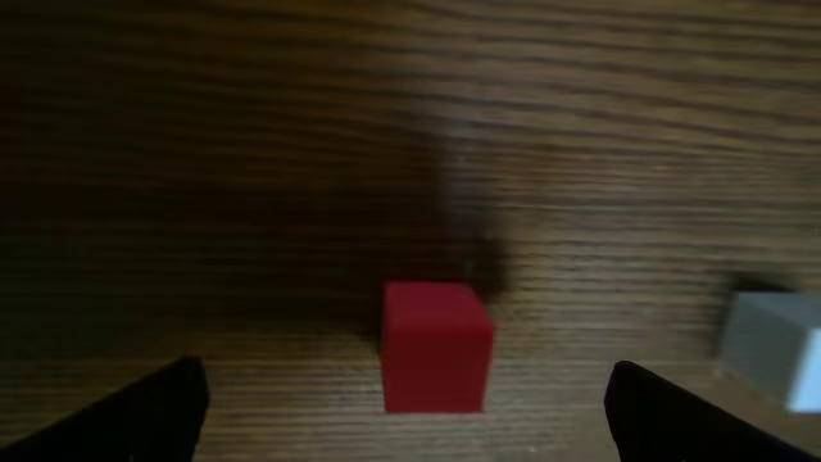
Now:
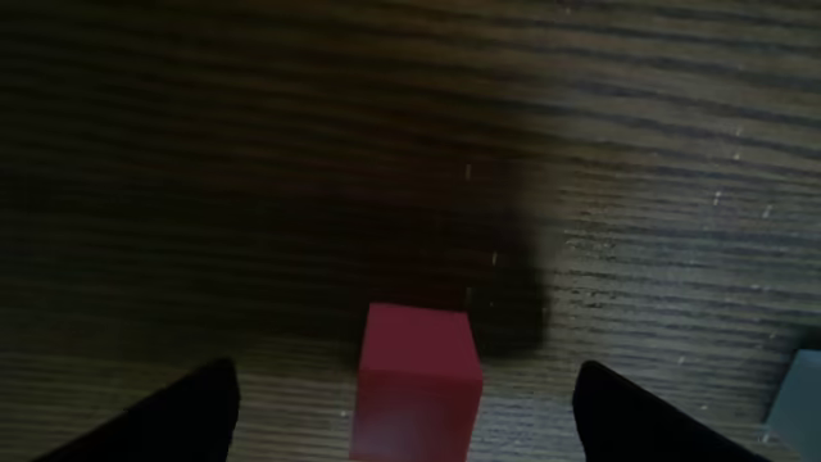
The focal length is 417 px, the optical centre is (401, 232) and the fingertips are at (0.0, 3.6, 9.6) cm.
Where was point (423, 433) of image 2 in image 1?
[449, 379]
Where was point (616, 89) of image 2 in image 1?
[573, 88]
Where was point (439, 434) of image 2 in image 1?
[461, 379]
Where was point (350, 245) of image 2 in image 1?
[363, 231]
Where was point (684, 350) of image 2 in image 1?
[648, 302]
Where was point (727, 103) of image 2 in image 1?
[658, 96]
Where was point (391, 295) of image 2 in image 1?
[397, 274]
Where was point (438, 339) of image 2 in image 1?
[449, 302]
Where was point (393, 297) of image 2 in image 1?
[398, 275]
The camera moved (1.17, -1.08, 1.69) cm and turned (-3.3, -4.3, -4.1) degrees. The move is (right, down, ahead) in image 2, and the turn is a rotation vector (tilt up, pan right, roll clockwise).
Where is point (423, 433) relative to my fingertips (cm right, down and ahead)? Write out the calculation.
Same point in image 1: (449, 379)
Lens distortion: small
With the camera's turn undone = (449, 379) rotated by (3.3, 4.3, 4.1) degrees = (470, 358)
Disparity in y = 358 - 433 = -75 px
Pixels from centre = 358 - 232 = 126 px
Depth = (focal length * move down - pixels from centre * move ahead) / disparity = (417 * (-1.08) - 126 * 1.69) / (-75) = (-450.36 - 212.94) / (-75) = -663.3 / (-75) = 8.8 cm
Right of the camera = (x - centre x) * depth / focal length = (423 - 401) * 8.8 / 417 = 0.5 cm
Down from the camera = (y - centre y) * depth / focal length = (433 - 232) * 8.8 / 417 = 4.2 cm
From the fingertips = (right, down, depth) - fingertips = (0.5, 4.2, 8.8) - (0.0, 3.6, 9.6) = (0.5, 0.6, -0.8) cm
Between the fingers? yes
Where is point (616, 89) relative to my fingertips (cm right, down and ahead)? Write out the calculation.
Same point in image 1: (573, 88)
Lens distortion: small
With the camera's turn undone = (573, 88) rotated by (3.3, 4.3, 4.1) degrees = (627, 69)
Disparity in y = 69 - 89 = -20 px
Pixels from centre = 69 - 232 = -163 px
Depth = (focal length * move down - pixels from centre * move ahead) / disparity = (417 * (-1.08) - (-163) * 1.69) / (-20) = (-450.36 - (-275.47)) / (-20) = -174.89 / (-20) = 8.7 cm
Right of the camera = (x - centre x) * depth / focal length = (616 - 401) * 8.7 / 417 = 4.5 cm
Down from the camera = (y - centre y) * depth / focal length = (89 - 232) * 8.7 / 417 = -3.0 cm
From the fingertips = (right, down, depth) - fingertips = (4.5, -3.0, 8.7) - (0.0, 3.6, 9.6) = (4.5, -6.6, -0.9) cm
Between the fingers? no
